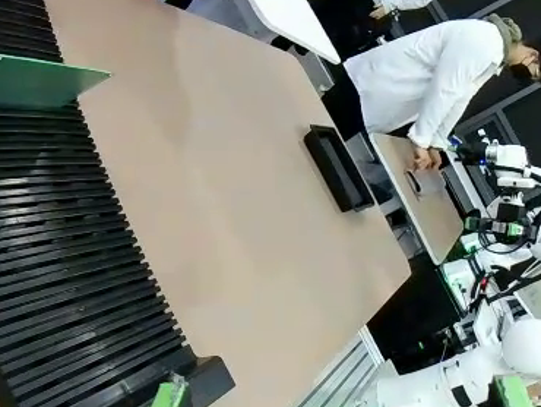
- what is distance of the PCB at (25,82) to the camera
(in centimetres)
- 36.8 centimetres, roughly.
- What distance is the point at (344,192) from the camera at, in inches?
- The camera is 38.5 inches from the point at (344,192).
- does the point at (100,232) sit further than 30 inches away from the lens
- No.
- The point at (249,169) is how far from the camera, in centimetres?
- It's about 75.8 centimetres away.
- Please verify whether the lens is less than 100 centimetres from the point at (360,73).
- No.
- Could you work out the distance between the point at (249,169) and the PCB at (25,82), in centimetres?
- roughly 42.2 centimetres
